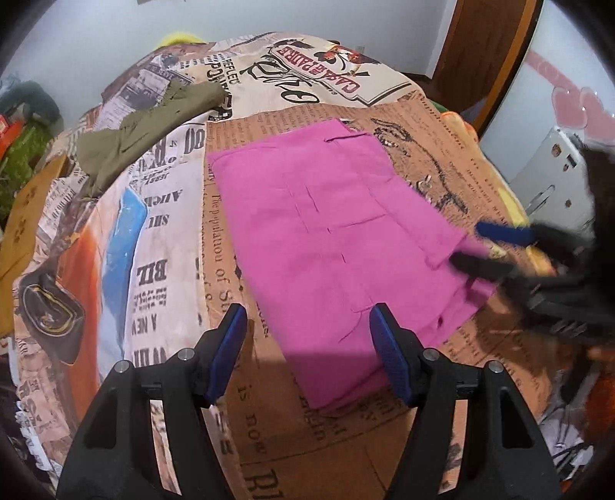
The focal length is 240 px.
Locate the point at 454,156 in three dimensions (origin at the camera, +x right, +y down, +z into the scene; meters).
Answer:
(0.239, -0.149, 0.311)

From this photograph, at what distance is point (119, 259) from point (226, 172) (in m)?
0.125

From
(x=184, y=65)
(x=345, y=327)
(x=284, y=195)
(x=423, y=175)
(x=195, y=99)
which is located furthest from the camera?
(x=184, y=65)

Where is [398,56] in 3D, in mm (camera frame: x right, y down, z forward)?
(780, -1667, 1442)

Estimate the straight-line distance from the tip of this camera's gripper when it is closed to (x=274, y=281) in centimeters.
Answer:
2.5

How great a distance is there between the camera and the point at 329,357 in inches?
4.19

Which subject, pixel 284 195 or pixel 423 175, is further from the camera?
pixel 423 175

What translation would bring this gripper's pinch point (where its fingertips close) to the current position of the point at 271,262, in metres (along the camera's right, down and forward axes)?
(-0.022, -0.026, 0.007)

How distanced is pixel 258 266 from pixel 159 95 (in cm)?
57.1

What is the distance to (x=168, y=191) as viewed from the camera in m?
0.209

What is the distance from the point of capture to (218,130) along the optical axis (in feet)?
0.981

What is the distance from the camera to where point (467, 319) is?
5.02 inches

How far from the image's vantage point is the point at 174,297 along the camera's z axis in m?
0.134

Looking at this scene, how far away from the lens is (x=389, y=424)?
86 mm

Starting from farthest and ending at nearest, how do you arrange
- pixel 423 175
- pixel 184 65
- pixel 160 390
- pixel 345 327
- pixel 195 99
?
pixel 184 65, pixel 195 99, pixel 423 175, pixel 345 327, pixel 160 390

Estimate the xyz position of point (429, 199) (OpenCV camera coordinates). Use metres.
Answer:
(0.126, -0.051, 0.221)

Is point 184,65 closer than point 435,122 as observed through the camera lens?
No

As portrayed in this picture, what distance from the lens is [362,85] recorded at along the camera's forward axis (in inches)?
14.92

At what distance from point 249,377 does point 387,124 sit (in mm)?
384

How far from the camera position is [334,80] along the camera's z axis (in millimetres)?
386

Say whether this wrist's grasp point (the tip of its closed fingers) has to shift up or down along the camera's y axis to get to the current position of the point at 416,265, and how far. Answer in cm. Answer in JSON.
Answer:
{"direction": "up", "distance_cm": 2.4}

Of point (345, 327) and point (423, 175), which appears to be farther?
point (423, 175)

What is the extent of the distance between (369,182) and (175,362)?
0.576 feet

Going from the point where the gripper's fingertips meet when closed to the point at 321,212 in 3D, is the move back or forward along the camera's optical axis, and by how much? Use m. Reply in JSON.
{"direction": "forward", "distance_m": 0.031}

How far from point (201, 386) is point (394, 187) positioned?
18.4 cm

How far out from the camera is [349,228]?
0.154 m

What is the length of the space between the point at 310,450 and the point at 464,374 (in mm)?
77
